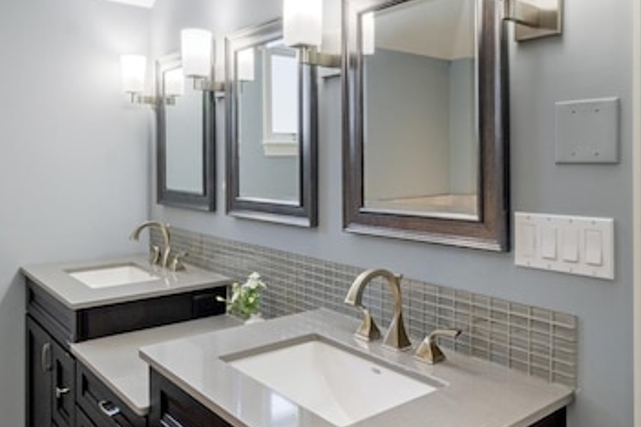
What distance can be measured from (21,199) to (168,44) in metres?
1.03

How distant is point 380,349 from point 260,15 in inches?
53.3

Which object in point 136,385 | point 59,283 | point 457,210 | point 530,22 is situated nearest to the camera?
point 530,22

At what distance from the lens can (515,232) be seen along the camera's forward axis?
124 centimetres

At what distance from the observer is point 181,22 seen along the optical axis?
8.52 feet

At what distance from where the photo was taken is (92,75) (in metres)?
2.76

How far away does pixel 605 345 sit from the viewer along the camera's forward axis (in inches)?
43.4

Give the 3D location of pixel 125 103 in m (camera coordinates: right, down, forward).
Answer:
(-1.04, -0.59, 2.88)

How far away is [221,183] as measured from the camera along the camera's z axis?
2.37 metres

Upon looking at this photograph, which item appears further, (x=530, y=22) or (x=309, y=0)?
(x=309, y=0)

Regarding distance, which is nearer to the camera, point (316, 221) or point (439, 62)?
point (439, 62)

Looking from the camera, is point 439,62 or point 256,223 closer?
point 439,62

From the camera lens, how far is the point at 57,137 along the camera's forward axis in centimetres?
269

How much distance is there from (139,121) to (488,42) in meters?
2.19

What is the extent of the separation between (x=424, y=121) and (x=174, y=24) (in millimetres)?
1716

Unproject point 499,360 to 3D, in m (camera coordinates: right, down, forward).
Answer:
(0.43, 0.35, 1.30)

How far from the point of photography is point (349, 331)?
1.57m

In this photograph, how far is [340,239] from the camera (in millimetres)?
1762

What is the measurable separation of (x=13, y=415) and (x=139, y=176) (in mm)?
1284

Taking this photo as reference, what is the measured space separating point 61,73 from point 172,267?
112 cm

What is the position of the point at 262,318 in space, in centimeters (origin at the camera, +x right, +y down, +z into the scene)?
(-22, 39, 208)

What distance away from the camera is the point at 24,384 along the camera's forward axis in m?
2.68

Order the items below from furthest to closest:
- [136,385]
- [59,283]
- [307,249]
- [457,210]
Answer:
[59,283]
[307,249]
[136,385]
[457,210]
